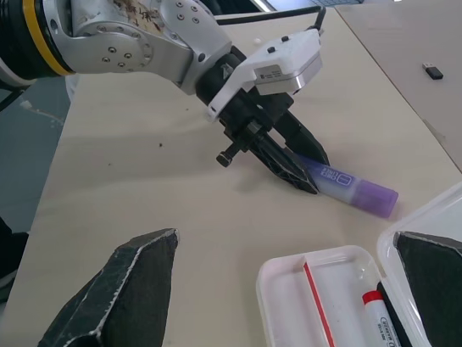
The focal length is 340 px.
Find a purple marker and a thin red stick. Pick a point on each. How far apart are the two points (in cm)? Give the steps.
Purple marker: pixel (363, 194), depth ≈ 29.5 cm
Thin red stick: pixel (306, 267), depth ≈ 25.6 cm
Gap across the image ≈ 7.9 cm
Depth gap = 29.5 - 25.6 = 3.9 cm
Distance = sqrt(gap across the image^2 + depth gap^2) = sqrt(7.9^2 + 3.9^2) = 8.8 cm
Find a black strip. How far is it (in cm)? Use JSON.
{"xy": [48, 40], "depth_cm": 23.8}
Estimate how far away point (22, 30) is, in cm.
23.3
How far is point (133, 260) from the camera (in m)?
0.072
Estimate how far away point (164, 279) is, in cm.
8.9
